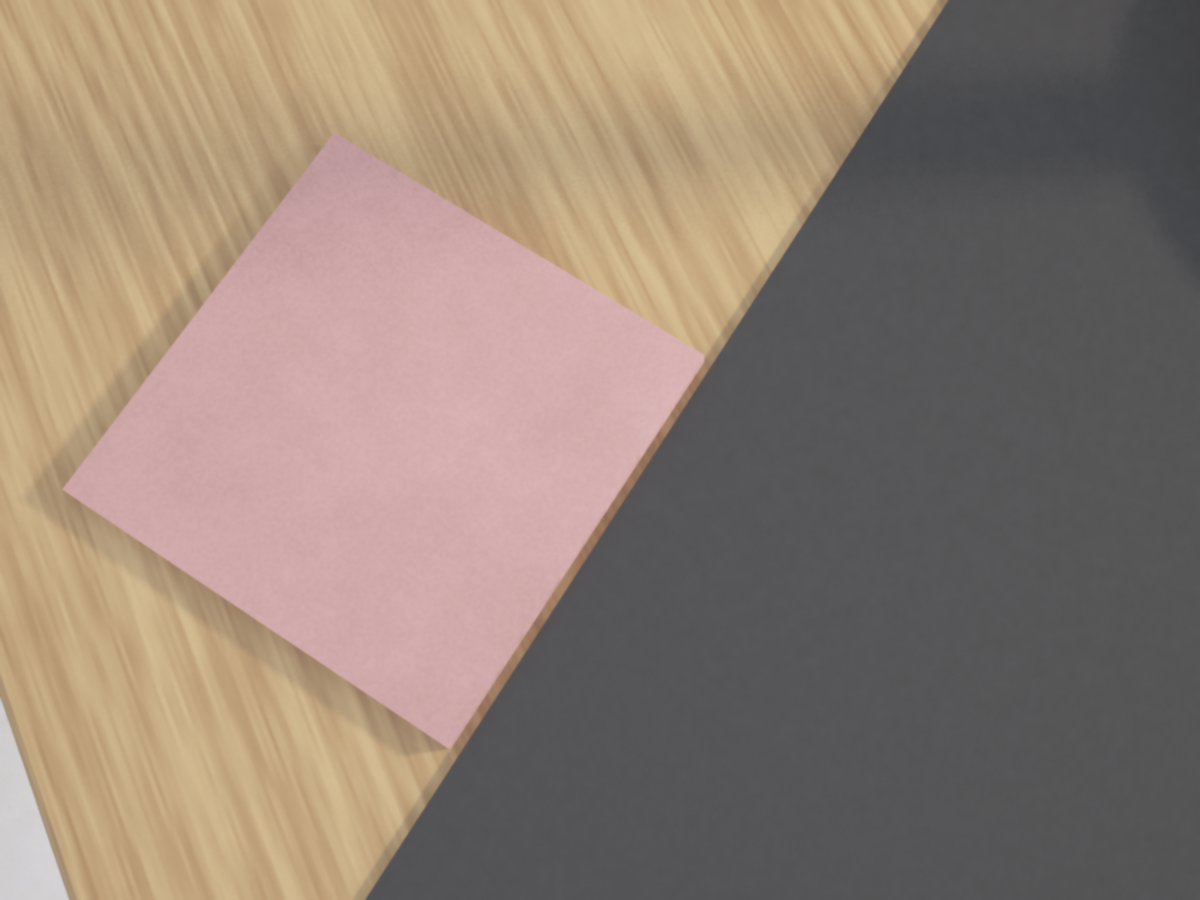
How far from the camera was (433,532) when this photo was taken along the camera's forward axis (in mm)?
227

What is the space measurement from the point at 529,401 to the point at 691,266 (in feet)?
0.130

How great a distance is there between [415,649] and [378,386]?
4.6cm

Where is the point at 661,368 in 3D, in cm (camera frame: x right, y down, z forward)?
(1.1, -1.4, 23.4)

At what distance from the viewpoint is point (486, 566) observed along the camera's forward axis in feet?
0.739

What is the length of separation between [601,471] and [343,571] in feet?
0.153

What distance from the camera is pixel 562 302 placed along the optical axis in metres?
0.237

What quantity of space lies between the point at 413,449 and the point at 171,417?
4.3cm

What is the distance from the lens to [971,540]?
22.9 centimetres

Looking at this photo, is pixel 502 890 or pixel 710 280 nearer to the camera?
pixel 502 890

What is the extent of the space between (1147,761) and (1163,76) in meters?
0.126

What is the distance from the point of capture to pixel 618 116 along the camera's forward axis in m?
0.251

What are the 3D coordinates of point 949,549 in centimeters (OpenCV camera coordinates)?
(6.0, 1.7, 22.9)

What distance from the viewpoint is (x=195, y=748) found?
22.2cm

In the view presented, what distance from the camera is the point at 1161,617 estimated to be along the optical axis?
22.6 centimetres

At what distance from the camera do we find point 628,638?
22.5cm

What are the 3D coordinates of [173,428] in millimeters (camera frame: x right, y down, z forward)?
(-74, -4, 232)

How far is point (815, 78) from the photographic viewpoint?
25.3 centimetres

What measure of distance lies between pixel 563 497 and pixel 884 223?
3.07 inches
